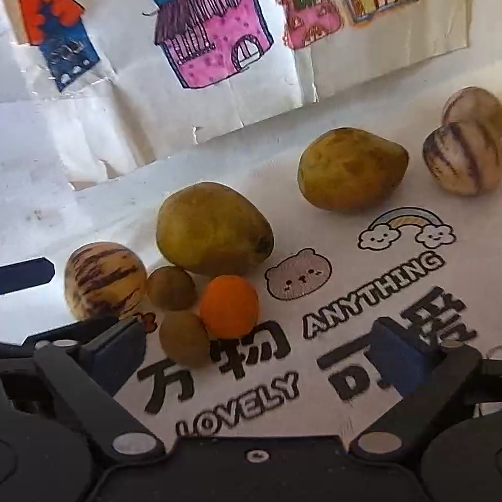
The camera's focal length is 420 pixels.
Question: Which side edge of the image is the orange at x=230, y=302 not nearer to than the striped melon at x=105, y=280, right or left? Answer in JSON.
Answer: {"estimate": "left"}

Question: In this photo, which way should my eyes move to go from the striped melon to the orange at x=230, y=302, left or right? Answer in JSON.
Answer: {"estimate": "right"}

